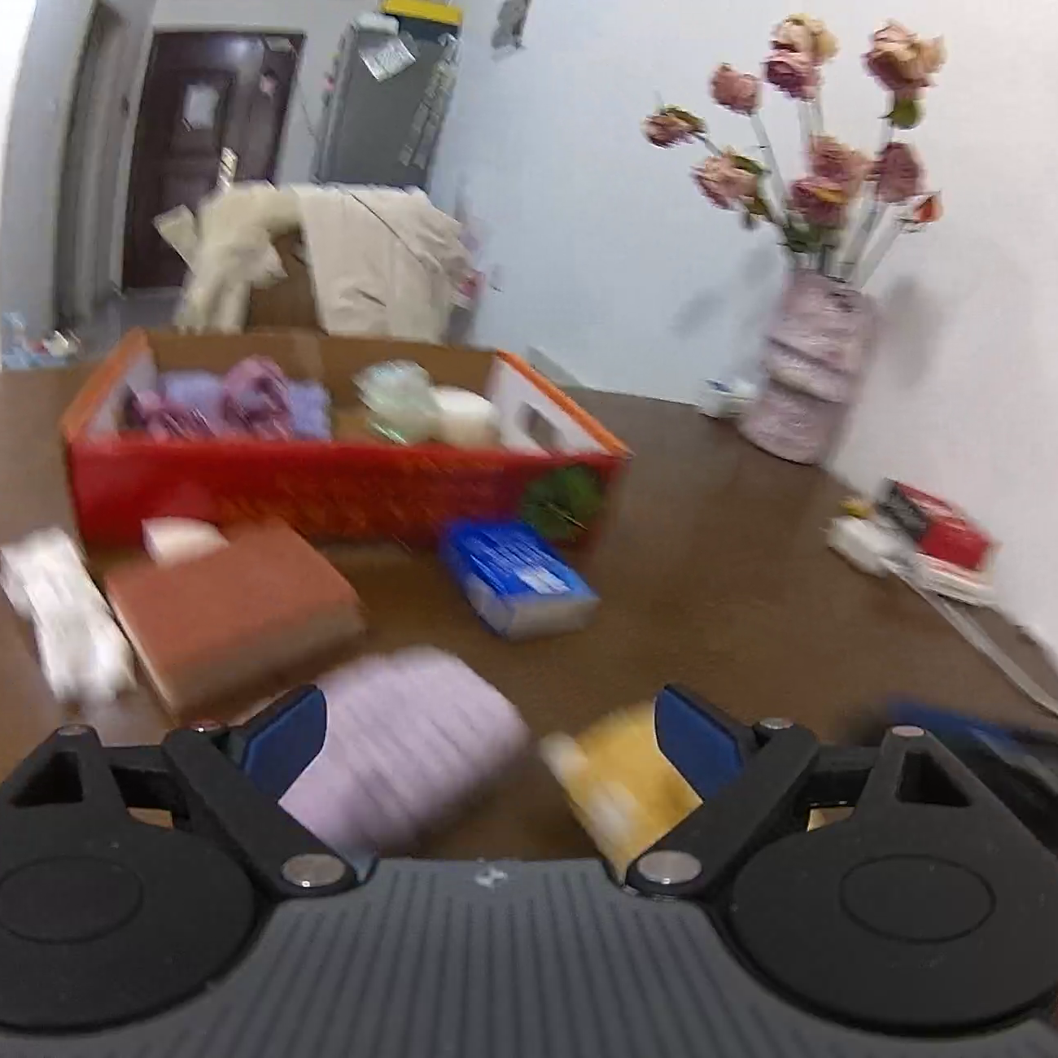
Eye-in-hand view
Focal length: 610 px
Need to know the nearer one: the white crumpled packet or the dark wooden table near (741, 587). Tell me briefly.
It's the white crumpled packet.
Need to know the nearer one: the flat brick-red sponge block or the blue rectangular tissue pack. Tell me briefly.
It's the flat brick-red sponge block.
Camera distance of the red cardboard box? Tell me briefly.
Approximately 31.2 cm.
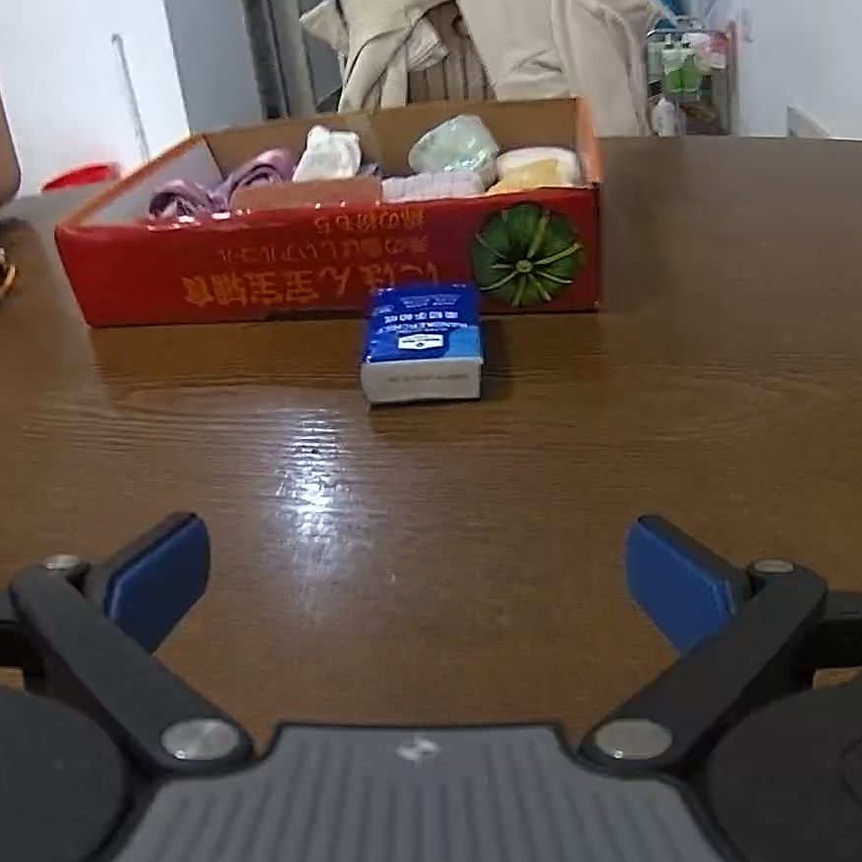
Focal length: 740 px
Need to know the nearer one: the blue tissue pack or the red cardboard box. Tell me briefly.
It's the blue tissue pack.
